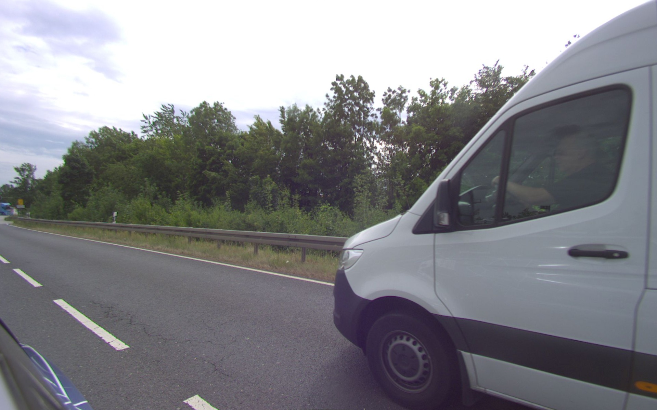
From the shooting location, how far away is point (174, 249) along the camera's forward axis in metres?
11.7

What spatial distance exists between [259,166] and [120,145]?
2747 centimetres

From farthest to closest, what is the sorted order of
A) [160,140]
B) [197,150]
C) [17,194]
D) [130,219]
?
[17,194], [160,140], [197,150], [130,219]

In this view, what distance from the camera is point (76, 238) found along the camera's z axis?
1864 centimetres

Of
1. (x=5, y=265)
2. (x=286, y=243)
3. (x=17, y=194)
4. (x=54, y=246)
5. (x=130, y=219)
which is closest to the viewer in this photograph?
(x=286, y=243)

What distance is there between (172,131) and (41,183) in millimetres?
64846

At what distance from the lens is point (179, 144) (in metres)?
33.2

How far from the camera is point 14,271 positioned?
8.35m

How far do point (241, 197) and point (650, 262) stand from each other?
23.5 meters

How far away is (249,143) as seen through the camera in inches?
955

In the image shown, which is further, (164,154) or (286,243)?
(164,154)

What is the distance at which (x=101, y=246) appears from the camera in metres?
13.8

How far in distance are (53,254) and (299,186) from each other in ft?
48.8

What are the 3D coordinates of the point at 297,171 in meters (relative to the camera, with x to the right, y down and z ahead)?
(-1.69, -2.14, 22.71)

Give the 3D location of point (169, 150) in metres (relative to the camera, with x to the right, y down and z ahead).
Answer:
(-14.19, -4.80, 31.43)

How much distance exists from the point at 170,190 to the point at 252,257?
25790 millimetres

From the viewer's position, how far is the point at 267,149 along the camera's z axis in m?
25.4

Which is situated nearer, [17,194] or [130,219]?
[130,219]

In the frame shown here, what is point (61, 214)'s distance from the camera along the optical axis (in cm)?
3118

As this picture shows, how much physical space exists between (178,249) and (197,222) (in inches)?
183

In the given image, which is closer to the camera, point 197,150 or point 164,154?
point 197,150

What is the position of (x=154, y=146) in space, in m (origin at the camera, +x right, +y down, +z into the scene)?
(-16.60, -5.50, 33.56)

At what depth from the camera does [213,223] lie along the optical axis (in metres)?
15.4
